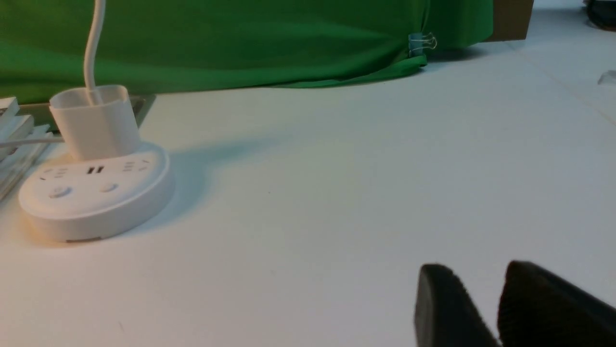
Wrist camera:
**Question:** What is the depth separation between point [322, 195] and point [312, 153], the farther of the two?
**Answer:** The extra depth of point [312, 153] over point [322, 195] is 7.6 centimetres.

**Question:** Please tell me the depth of point [56, 256] as seen from the camera.
**Answer:** Looking through the camera, point [56, 256] is about 38.1 centimetres away.

**Question:** Point [186, 19] and point [349, 307]: which of them is farther from the lens?
**Answer:** Checking point [186, 19] against point [349, 307], the farther from the camera turns out to be point [186, 19].

**Question:** Checking: how far is point [6, 65] from my camera right now?
**Answer:** Point [6, 65] sits 59.7 centimetres from the camera.

**Question:** Give me the range from the camera to point [24, 333].
**Answer:** The distance between the camera and point [24, 333] comes out to 31.3 centimetres.

**Question:** How far apart, point to point, are point [56, 256] and point [6, 65]?
**Answer:** Measured in 3D, the distance from point [56, 256] to point [6, 65] is 36.9 centimetres.

